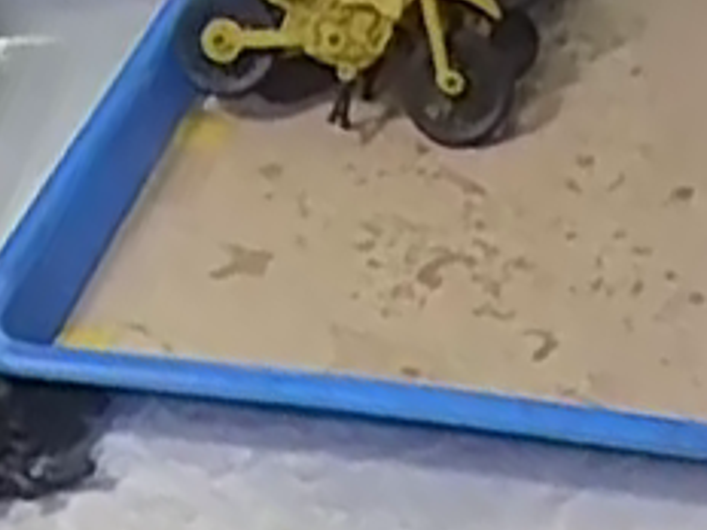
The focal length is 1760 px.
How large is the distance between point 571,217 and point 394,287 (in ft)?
0.211

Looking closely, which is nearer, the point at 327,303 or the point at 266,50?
the point at 327,303

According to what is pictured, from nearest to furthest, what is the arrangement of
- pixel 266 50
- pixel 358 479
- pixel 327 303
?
pixel 358 479 < pixel 327 303 < pixel 266 50

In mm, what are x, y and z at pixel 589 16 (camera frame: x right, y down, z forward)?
(90, -95, 664)

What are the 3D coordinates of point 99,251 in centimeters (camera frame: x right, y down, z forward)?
(-8.1, -0.4, 57.1)

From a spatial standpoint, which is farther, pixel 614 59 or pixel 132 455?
pixel 614 59

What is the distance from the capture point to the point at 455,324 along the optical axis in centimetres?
54.4

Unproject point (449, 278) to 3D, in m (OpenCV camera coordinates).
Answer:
(0.031, 0.004, 0.559)

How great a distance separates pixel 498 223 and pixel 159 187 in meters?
0.117

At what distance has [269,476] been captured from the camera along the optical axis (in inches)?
19.91

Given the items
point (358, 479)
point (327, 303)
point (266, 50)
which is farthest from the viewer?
point (266, 50)

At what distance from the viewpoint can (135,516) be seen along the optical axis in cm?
50.0

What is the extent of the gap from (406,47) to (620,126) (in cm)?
8.2

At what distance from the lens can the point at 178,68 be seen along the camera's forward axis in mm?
630

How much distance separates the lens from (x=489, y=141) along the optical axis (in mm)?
615

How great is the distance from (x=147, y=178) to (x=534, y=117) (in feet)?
0.451

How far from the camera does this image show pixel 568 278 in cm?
55.3

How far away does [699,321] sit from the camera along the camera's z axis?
21.05 inches

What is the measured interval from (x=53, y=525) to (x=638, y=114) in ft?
0.814

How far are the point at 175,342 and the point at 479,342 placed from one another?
0.093 metres

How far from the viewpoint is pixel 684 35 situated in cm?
64.8

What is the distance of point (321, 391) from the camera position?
498mm
